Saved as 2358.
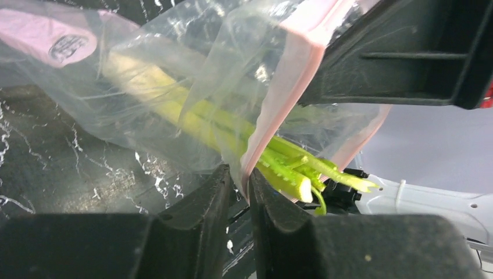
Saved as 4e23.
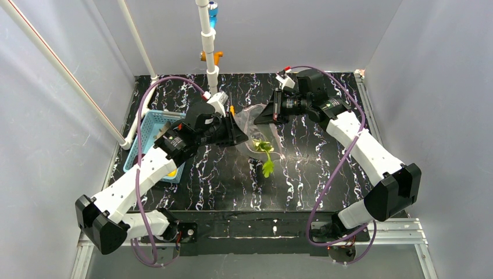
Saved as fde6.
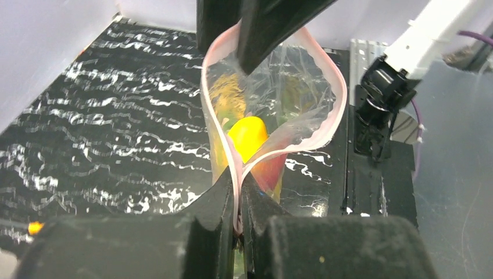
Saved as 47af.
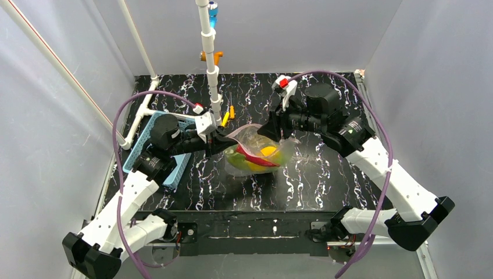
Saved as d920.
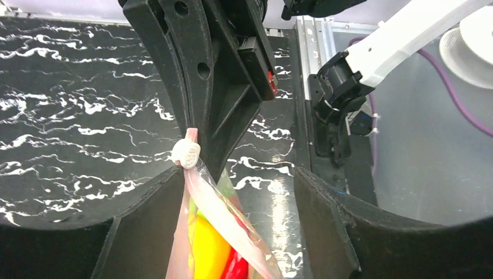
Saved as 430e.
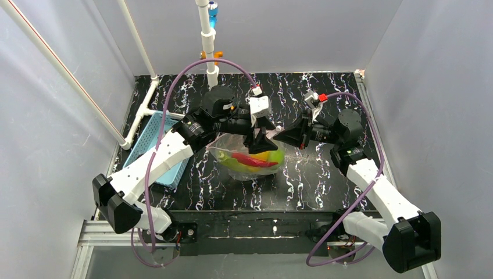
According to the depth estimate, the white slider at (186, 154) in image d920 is 0.141 m from the camera.
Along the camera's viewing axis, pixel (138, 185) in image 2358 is 0.351 m out.
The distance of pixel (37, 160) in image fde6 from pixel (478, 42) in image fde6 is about 1.063 m.
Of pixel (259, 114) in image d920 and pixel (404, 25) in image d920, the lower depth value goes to pixel (404, 25) in image d920.
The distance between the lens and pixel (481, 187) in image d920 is 0.491 m.
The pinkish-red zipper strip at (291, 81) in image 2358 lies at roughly 0.104 m from the camera.
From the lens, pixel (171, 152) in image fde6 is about 0.510 m away.
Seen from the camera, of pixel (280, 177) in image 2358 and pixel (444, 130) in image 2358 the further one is pixel (444, 130) in image 2358.
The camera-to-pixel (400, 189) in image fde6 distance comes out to 0.457 m.
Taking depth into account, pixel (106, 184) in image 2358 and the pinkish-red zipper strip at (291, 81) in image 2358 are 0.306 m apart.
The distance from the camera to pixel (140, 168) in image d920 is 0.461 m.
